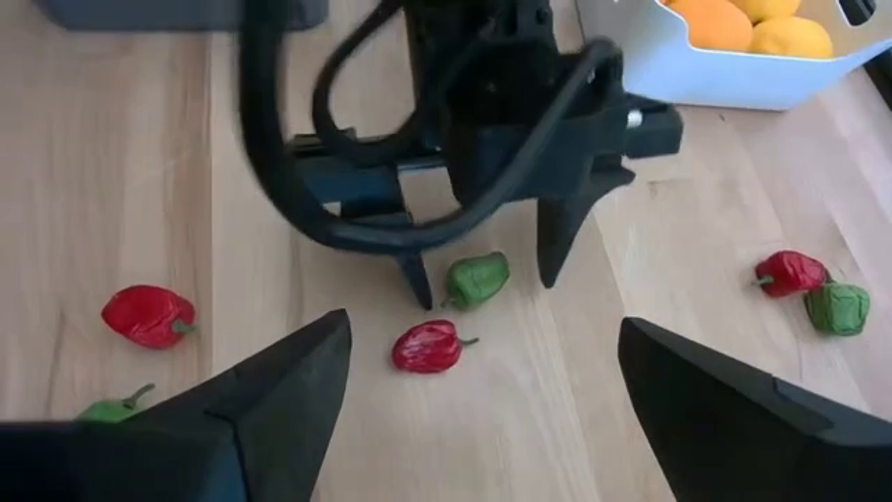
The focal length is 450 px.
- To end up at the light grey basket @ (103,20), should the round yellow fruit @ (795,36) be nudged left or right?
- Left.
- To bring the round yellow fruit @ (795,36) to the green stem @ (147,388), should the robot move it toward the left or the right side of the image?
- Left.
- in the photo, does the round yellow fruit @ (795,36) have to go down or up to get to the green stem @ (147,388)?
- Down.
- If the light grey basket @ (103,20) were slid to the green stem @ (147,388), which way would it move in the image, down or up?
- Down.
